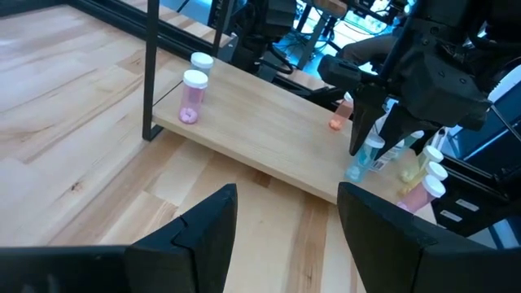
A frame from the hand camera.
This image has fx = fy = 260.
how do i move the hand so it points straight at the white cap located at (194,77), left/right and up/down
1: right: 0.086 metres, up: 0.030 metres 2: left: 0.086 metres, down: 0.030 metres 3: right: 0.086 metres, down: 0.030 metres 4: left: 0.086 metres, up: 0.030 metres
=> 4: left: 0.086 metres, up: 0.030 metres
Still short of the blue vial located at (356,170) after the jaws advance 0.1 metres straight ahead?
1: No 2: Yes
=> 2: Yes
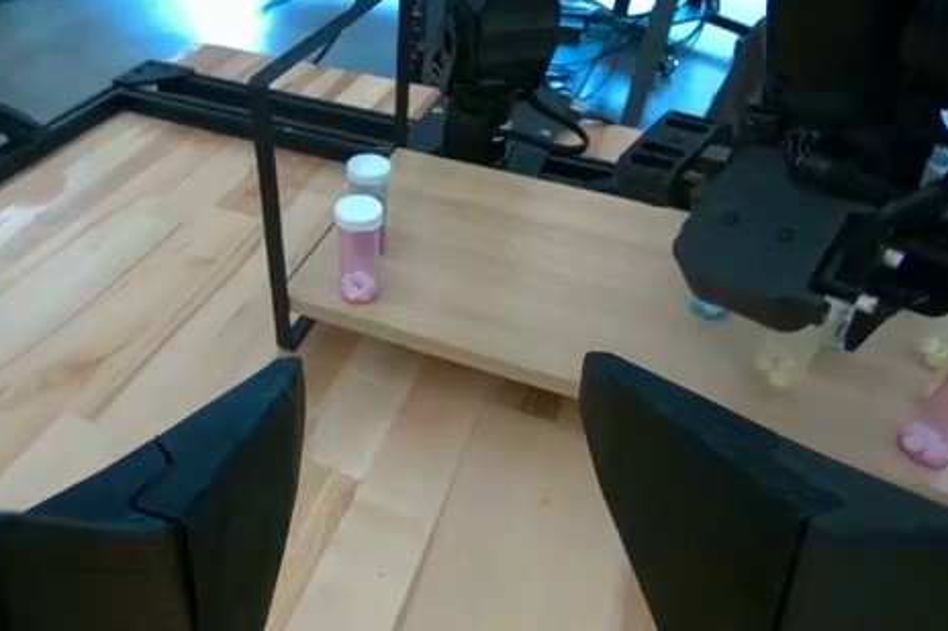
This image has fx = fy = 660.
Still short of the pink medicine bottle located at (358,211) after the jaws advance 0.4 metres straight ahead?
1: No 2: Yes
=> 1: No
